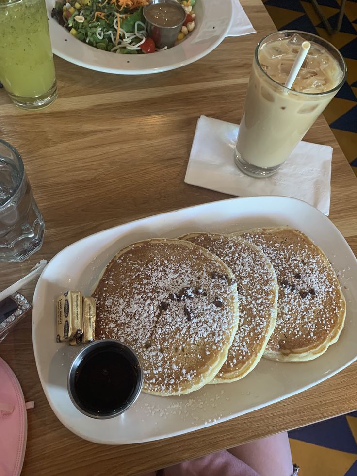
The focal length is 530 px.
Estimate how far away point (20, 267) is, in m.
0.508
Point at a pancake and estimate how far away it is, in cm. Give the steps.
Pixel: (170, 312)
Edge pixels: (135, 244), (205, 382)
Apparent size = √((205 − 135)² + (382 − 244)²) = 155 px
Actual size ≈ 14.0 cm
Depth = focal length × actual size / apparent size = 530 × 14.0 / 155 = 47.9 cm
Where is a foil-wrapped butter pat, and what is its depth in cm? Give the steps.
Pixel: (69, 315)
Edge pixels: (66, 340), (72, 291)
Apparent size = √((72 − 66)² + (340 − 291)²) = 49 px
Actual size ≈ 4.3 cm
Depth = focal length × actual size / apparent size = 530 × 4.3 / 49 = 46.5 cm
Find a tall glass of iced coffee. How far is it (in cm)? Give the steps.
Pixel: (283, 103)
Edge pixels: (247, 172), (316, 36)
Apparent size = √((316 − 247)² + (172 − 36)²) = 153 px
Actual size ≈ 15.1 cm
Depth = focal length × actual size / apparent size = 530 × 15.1 / 153 = 52.3 cm
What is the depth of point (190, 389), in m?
0.452
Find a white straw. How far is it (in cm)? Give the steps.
Pixel: (297, 64)
Edge pixels: (286, 87), (308, 41)
Apparent size = √((308 − 286)² + (87 − 41)²) = 51 px
Actual size ≈ 4.5 cm
Depth = focal length × actual size / apparent size = 530 × 4.5 / 51 = 46.8 cm
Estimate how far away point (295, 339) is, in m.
0.483
